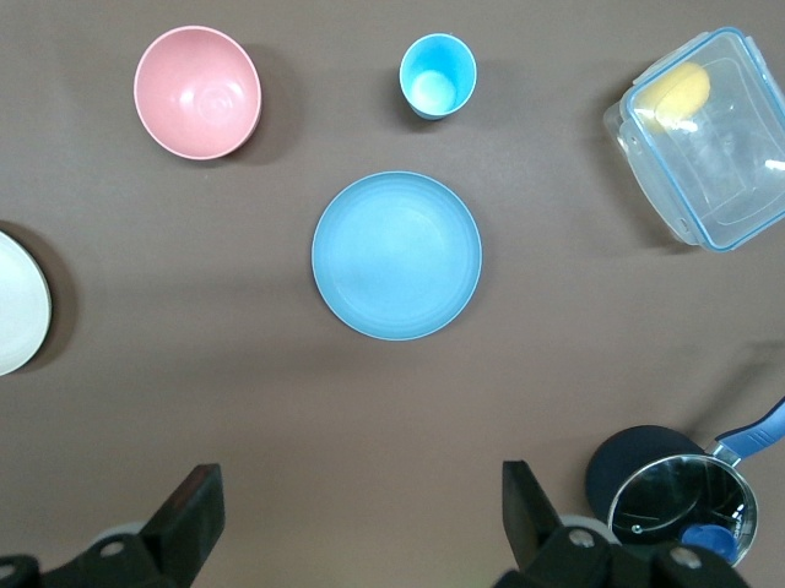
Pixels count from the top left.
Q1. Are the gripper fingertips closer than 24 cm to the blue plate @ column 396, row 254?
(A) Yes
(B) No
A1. (B)

